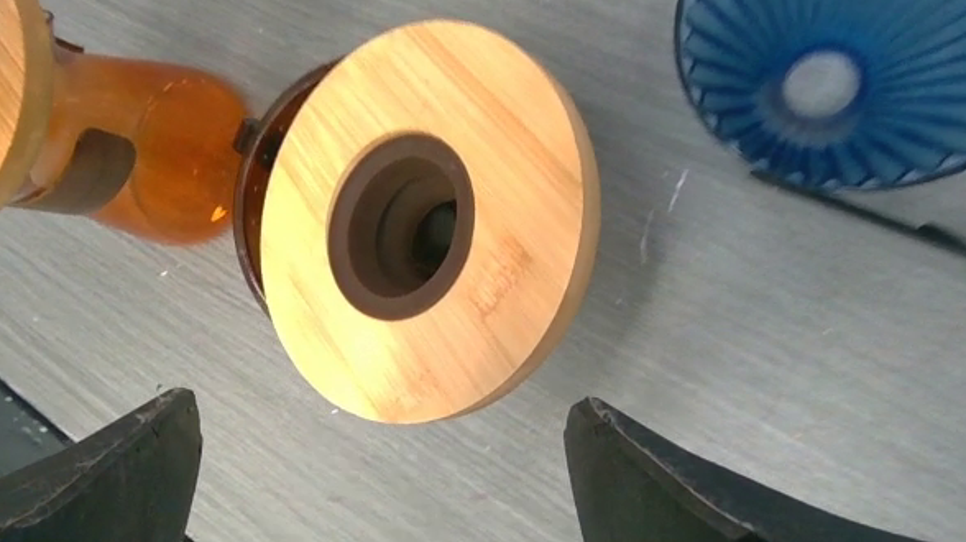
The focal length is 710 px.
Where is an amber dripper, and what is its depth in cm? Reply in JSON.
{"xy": [135, 166], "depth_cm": 29.1}
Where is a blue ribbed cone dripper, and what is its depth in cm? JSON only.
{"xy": [884, 36], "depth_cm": 23.4}
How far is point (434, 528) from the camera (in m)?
0.325
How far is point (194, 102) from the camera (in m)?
0.324
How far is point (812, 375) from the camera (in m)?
0.263
